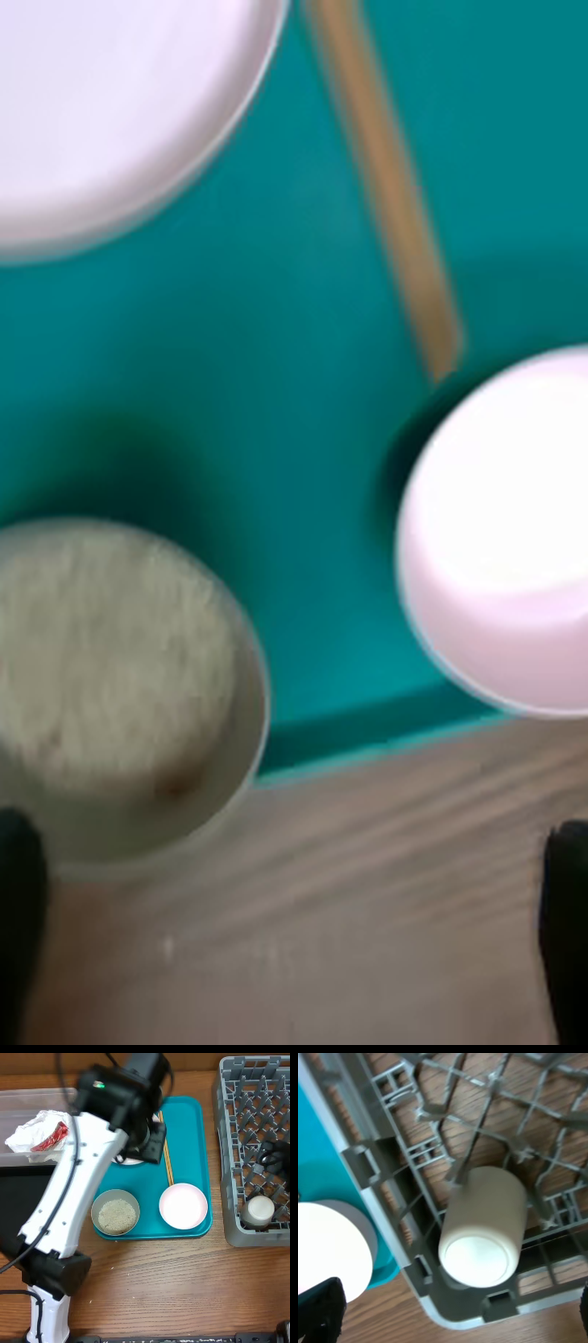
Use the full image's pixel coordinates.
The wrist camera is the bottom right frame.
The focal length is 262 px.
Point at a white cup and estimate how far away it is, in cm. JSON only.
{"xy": [483, 1227], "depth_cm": 17.5}
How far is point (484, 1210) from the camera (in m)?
0.186
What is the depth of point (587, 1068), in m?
0.230
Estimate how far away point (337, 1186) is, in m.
0.292
